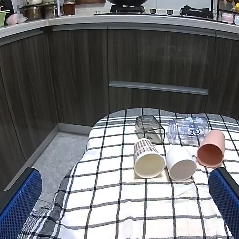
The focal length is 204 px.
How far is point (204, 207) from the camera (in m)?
0.386
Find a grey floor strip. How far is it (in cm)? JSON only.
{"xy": [61, 152], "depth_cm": 130.0}
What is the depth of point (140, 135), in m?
0.630
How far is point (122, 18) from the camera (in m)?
1.008
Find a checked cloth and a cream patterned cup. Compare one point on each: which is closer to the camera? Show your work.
Checked cloth: at (128, 234), depth ≈ 33.6 cm
Cream patterned cup: at (148, 163), depth ≈ 46.3 cm
Compare the depths: 33.6 < 46.3
Closer to the camera: checked cloth
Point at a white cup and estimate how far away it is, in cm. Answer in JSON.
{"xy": [180, 167], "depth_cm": 44.8}
